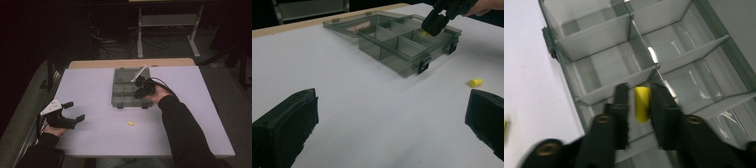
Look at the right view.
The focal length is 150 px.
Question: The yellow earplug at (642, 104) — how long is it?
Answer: 0.9in.

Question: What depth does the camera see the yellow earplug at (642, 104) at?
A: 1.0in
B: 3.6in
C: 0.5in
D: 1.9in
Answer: B

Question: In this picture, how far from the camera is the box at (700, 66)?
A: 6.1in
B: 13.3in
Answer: A

